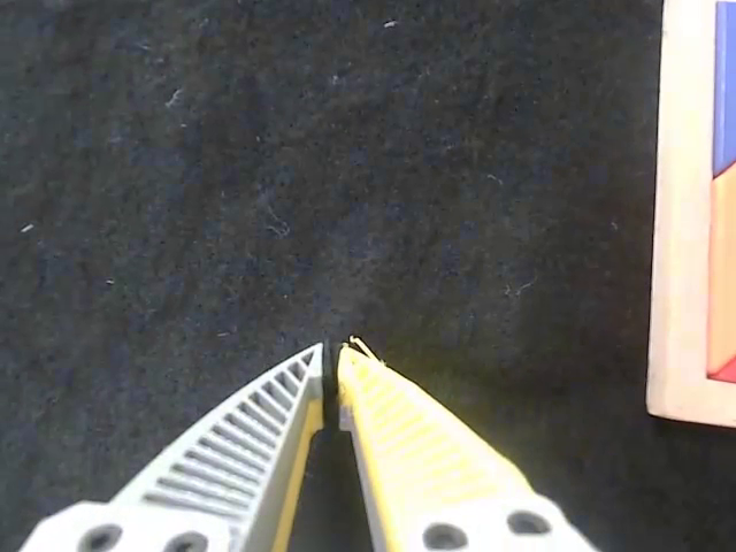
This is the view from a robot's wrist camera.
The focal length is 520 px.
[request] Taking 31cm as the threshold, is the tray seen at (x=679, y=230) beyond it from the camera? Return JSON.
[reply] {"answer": false}
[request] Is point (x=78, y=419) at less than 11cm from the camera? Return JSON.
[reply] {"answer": false}
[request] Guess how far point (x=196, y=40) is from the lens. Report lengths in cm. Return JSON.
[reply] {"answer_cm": 15.3}
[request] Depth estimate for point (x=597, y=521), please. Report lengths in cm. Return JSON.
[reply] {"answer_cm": 13.4}
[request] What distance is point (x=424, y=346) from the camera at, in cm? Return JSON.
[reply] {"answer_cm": 14.0}
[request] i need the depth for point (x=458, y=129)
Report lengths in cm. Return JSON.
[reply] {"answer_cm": 14.7}
